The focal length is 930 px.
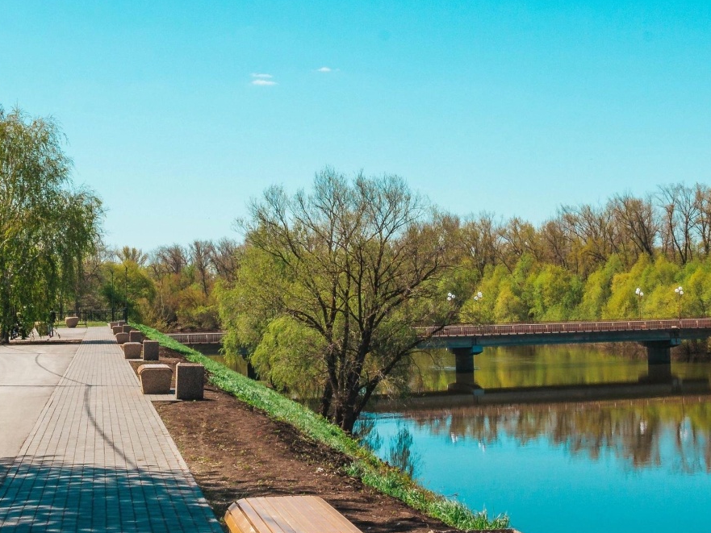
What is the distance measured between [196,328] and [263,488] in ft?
229

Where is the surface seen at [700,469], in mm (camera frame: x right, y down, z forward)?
(9171, 5420, 24195)

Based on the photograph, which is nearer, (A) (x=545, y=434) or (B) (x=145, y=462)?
(B) (x=145, y=462)

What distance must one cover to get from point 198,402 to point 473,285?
14.5m

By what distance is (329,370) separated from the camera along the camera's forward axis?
29705 mm

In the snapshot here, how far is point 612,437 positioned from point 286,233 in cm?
1291

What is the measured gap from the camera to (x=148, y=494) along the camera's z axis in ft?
33.8

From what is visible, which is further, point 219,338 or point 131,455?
point 219,338

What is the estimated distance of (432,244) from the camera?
2869cm

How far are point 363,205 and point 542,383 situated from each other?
79.4 ft

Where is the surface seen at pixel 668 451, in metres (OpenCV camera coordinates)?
(9.41, 5.60, 27.46)

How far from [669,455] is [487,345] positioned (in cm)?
3036

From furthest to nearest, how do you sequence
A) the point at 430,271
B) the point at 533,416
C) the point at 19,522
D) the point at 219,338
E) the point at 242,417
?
the point at 219,338
the point at 533,416
the point at 430,271
the point at 242,417
the point at 19,522

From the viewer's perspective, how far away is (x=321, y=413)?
31.0 m

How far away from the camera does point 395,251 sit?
2912 cm

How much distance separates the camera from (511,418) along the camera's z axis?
37.6 metres

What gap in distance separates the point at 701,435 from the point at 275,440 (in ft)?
67.2

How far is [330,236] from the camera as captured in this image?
29520mm

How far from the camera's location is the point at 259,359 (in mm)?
36207

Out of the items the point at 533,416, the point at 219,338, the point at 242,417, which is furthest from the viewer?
the point at 219,338

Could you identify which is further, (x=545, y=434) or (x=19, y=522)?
(x=545, y=434)

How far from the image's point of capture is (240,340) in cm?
4110

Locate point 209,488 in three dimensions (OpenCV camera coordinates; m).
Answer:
(-1.64, 2.51, 10.82)
